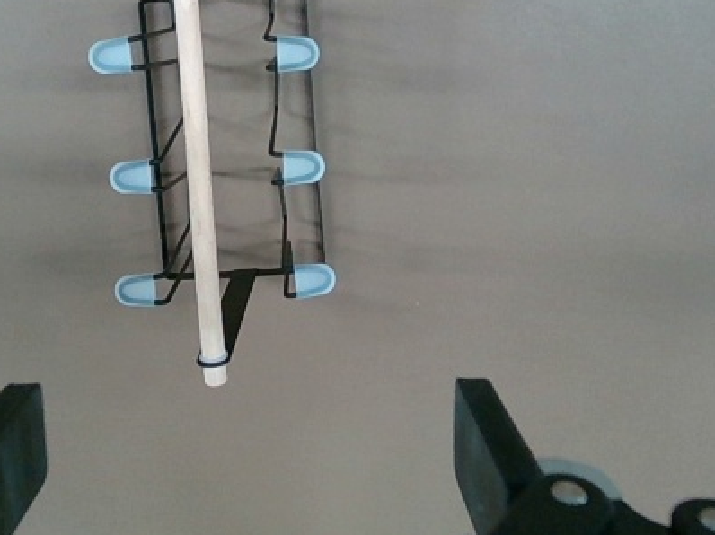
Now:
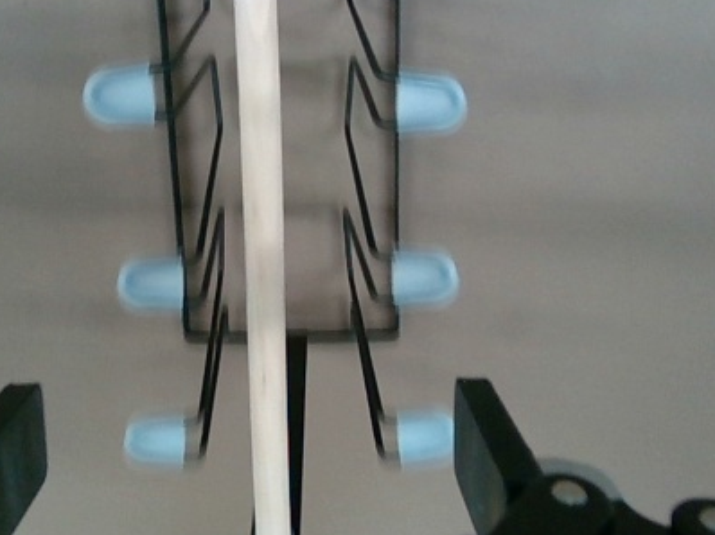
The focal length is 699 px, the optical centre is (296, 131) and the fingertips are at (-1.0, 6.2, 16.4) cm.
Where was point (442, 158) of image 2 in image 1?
[350, 129]
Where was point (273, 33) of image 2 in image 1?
[196, 6]
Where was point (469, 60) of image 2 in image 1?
[360, 57]
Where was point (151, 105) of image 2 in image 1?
[130, 58]
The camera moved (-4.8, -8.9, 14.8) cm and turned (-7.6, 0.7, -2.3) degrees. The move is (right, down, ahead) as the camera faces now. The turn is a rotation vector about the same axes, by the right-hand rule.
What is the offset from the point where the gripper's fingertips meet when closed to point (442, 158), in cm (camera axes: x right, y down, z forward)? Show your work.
Match in image 1: (350, 129)
Lens distortion: small
Without the rotation = (350, 129) rotated by (7.6, -0.7, 2.3) degrees = (344, 38)
Parallax in y = 38 − 158 = -120 px
Pixels from centre = 38 − 131 = -93 px
Depth = (focal length × move down − pixels from centre × move ahead) ÷ parallax = (699 × (-8.9) − (-93) × 14.8) ÷ (-120) = (-6221.1 − (-1376.4)) ÷ (-120) = -4844.7 ÷ (-120) = 40.4 cm
Right of the camera = (x − centre x) × depth ÷ focal length = (442 − 296) × 40.4 ÷ 699 = 8.4 cm
Down from the camera = (y − centre y) × depth ÷ focal length = (158 − 131) × 40.4 ÷ 699 = 1.6 cm
Offset = (right, down, depth) − fingertips = (8.4, 1.6, 40.4) − (-1.0, 6.2, 16.4) = (9.4, -4.6, 24.0) cm
Between the fingers? no
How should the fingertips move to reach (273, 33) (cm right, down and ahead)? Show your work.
Match in image 1: (196, 6)
Lens distortion: small
Without the rotation = (196, 6) rotated by (7.6, -0.7, 2.3) degrees = (191, -97)
Parallax in y = -97 − 33 = -130 px
Pixels from centre = -97 − 131 = -228 px
Depth = (focal length × move down − pixels from centre × move ahead) ÷ parallax = (699 × (-8.9) − (-228) × 14.8) ÷ (-130) = (-6221.1 − (-3374.4)) ÷ (-130) = -2846.7 ÷ (-130) = 21.9 cm
Right of the camera = (x − centre x) × depth ÷ focal length = (273 − 296) × 21.9 ÷ 699 = -0.7 cm
Down from the camera = (y − centre y) × depth ÷ focal length = (33 − 131) × 21.9 ÷ 699 = -3.1 cm
Offset = (right, down, depth) − fingertips = (-0.7, -3.1, 21.9) − (-1.0, 6.2, 16.4) = (0.3, -9.3, 5.5) cm
Between the fingers? no
